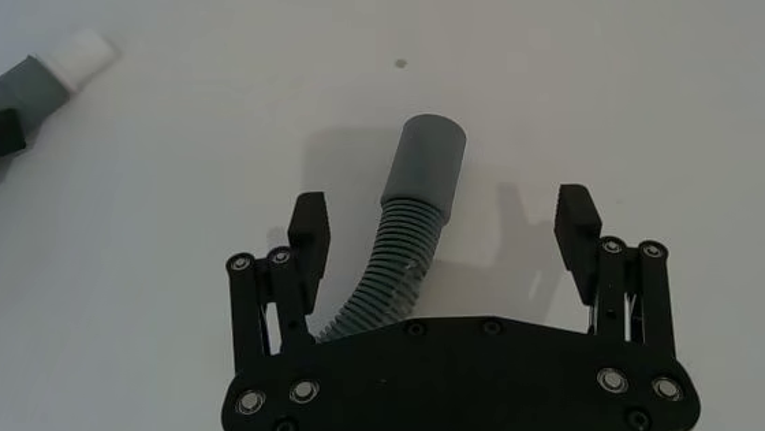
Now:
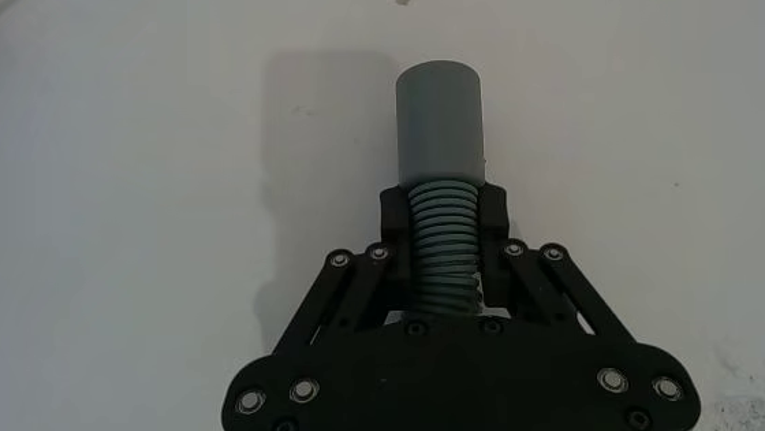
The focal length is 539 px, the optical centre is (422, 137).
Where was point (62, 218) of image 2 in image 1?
[135, 239]
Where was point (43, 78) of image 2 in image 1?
[122, 132]
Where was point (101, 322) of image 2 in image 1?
[165, 319]
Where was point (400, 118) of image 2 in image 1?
[399, 157]
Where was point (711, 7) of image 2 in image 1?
[656, 65]
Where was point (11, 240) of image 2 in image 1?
[97, 256]
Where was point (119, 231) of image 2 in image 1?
[179, 249]
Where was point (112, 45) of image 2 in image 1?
[175, 106]
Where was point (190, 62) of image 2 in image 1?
[236, 118]
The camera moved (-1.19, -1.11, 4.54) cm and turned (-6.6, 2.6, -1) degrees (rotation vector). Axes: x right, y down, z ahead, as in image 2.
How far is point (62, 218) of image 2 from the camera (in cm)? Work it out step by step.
Match in image 1: (135, 239)
Lens distortion: small
Corrected for the turn = (135, 239) rotated by (6.6, -2.6, 1) degrees = (106, 172)
Disparity in y = 172 - 218 = -46 px
Pixels from centre = 172 - 137 = 35 px
Depth = (focal length * move down - pixels from centre * move ahead) / disparity = (539 * (-1.11) - 35 * 4.54) / (-46) = (-598.29 - 158.9) / (-46) = -757.19 / (-46) = 16.5 cm
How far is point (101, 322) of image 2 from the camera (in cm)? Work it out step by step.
Match in image 1: (165, 319)
Lens distortion: small
Corrected for the turn = (165, 319) rotated by (6.6, -2.6, 1) degrees = (140, 251)
Disparity in y = 251 - 322 = -71 px
Pixels from centre = 251 - 137 = 114 px
Depth = (focal length * move down - pixels from centre * move ahead) / disparity = (539 * (-1.11) - 114 * 4.54) / (-71) = (-598.29 - 517.56) / (-71) = -1115.85 / (-71) = 15.7 cm
